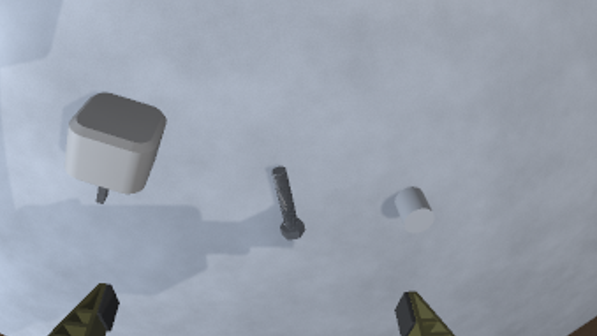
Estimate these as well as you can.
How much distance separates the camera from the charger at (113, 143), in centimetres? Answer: 13.6cm
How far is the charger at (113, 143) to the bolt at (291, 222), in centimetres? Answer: 10.9cm
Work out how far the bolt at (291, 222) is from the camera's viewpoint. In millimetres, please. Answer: 209mm
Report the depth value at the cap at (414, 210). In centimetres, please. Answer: 19.8cm
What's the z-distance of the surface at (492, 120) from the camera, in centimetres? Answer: 19.2cm
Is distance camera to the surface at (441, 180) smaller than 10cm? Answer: Nope
